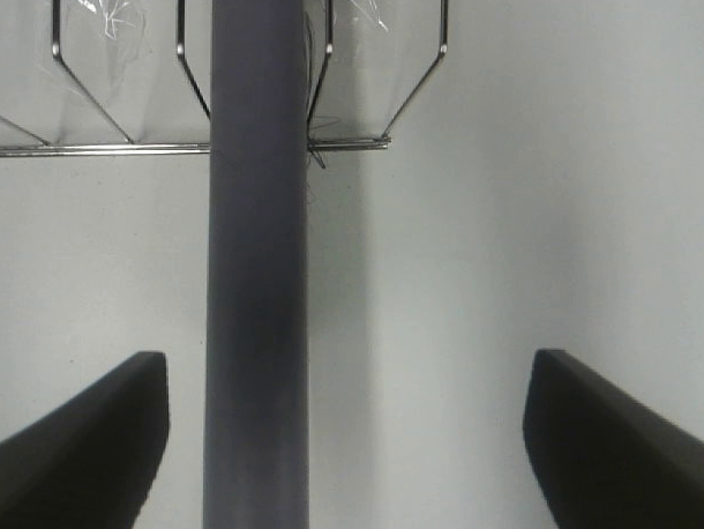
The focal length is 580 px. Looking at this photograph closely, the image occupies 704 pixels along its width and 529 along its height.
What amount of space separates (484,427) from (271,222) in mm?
175

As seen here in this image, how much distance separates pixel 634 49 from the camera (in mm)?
277

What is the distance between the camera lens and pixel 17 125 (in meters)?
0.24

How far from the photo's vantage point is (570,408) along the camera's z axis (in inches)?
4.05

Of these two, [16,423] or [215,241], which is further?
[16,423]

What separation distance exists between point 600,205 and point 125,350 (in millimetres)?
231

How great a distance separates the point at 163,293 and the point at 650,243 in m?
0.23

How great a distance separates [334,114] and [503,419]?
0.17 meters

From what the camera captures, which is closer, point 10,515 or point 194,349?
point 10,515

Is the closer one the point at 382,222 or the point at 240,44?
the point at 240,44

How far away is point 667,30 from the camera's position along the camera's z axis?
278mm

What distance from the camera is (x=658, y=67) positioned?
10.98 inches

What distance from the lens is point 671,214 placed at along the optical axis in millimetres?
285

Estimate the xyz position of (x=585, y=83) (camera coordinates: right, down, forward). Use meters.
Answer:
(0.111, -0.086, 0.275)

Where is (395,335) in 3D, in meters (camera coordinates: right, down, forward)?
(0.020, 0.033, 0.272)

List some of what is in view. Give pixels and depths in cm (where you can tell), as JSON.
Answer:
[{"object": "wire rack", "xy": [92, 147]}, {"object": "brush handle", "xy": [256, 285], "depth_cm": 15.4}]

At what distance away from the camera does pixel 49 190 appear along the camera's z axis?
0.815 feet

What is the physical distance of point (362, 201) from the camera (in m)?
0.27
